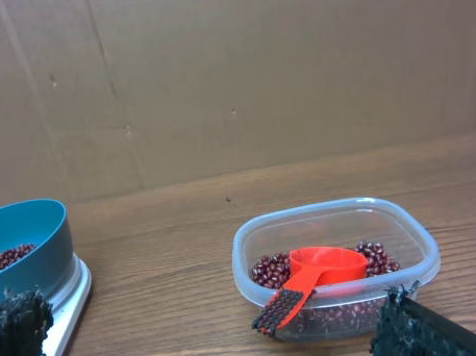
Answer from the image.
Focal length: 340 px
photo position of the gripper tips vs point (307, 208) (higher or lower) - lower
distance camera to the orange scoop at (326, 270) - 262 mm
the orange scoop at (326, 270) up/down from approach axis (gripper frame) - 97 mm down
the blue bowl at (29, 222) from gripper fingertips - 404 mm
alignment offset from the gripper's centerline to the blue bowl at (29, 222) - 239 mm left, 146 mm down
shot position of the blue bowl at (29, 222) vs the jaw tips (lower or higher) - higher
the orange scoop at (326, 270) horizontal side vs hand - right
